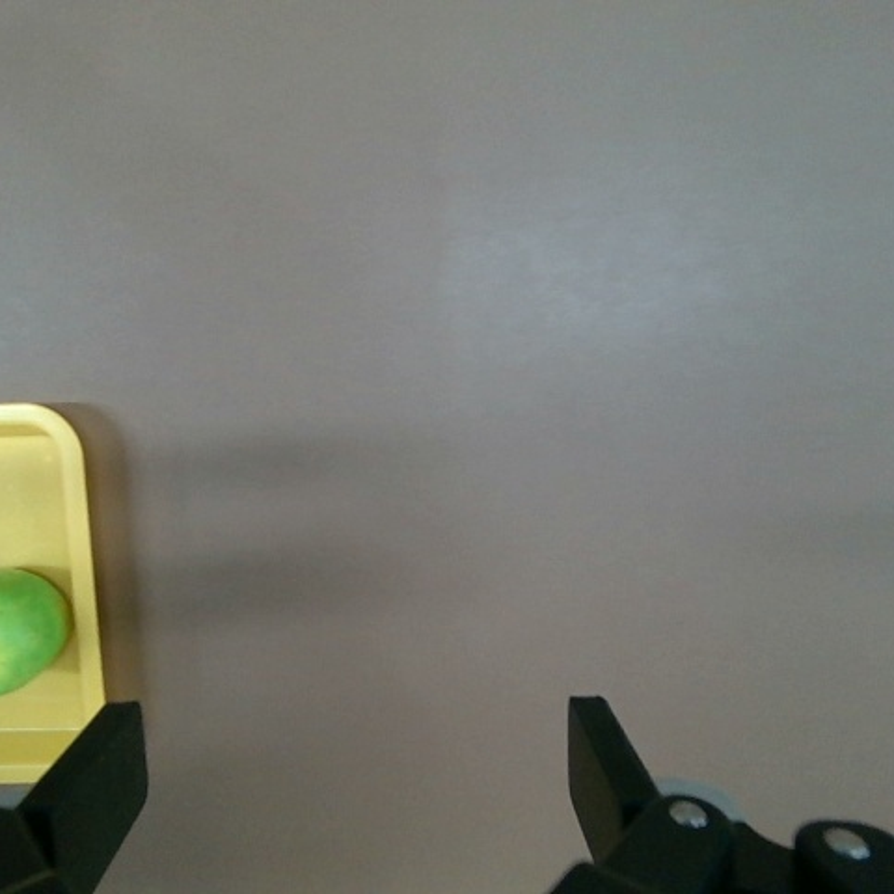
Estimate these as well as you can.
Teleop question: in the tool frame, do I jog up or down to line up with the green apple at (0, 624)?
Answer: Down
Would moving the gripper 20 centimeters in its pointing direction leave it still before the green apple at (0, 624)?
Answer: Yes
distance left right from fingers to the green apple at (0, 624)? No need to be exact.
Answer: 23 centimeters to the left
